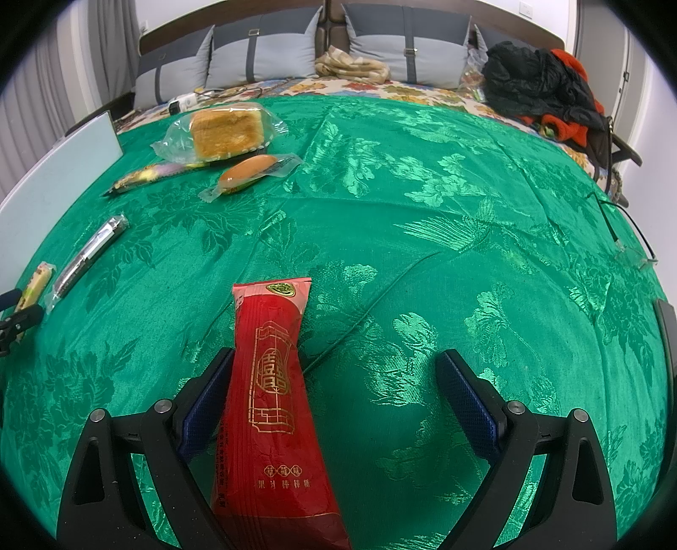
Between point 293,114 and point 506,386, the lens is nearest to point 506,386.
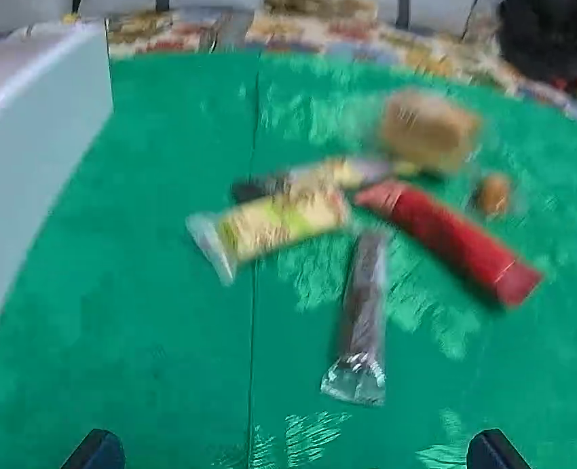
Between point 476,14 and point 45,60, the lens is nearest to point 45,60.
